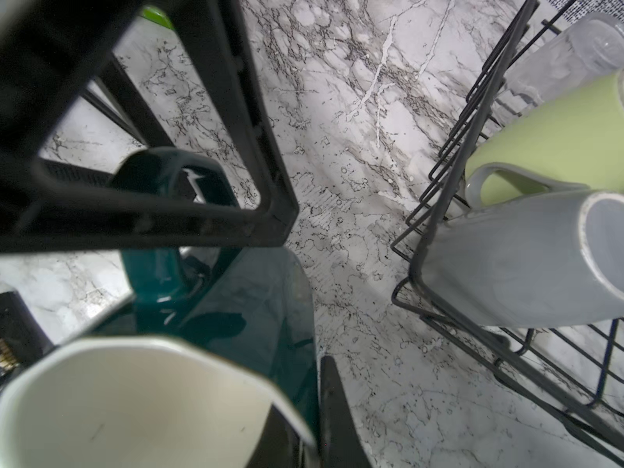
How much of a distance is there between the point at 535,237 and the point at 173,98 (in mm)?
281

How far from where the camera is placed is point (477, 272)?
0.542ft

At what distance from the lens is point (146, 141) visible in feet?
0.387

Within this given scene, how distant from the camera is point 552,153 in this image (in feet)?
0.579

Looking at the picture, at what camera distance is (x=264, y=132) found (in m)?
0.078

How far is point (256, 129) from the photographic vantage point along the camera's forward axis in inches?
2.96

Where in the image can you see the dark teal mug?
[252, 308]

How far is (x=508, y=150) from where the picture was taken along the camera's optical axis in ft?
0.665

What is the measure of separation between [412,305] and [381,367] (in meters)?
0.057

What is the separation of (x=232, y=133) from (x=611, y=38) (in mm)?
322

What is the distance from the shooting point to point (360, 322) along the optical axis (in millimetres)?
223

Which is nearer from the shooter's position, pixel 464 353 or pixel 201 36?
pixel 201 36

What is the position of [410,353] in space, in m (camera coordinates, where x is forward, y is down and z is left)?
(0.227, 0.094, -0.083)

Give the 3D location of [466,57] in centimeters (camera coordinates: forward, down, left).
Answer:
(31.3, -20.0, -18.7)

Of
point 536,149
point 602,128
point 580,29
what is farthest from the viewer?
point 580,29

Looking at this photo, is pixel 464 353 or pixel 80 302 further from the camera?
pixel 464 353

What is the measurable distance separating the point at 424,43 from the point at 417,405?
0.355 m

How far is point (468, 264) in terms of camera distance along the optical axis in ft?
0.564
